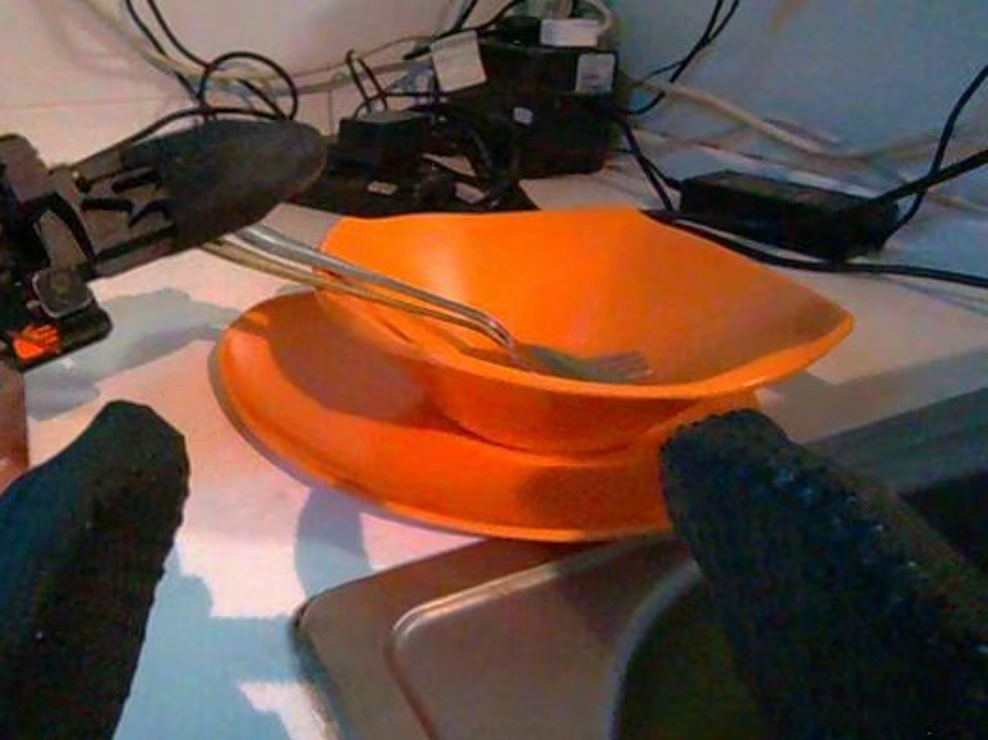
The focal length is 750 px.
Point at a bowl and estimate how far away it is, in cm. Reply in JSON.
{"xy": [585, 282], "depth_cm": 34.6}
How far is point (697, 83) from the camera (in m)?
0.631
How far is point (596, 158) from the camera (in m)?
0.669
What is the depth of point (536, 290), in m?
0.348
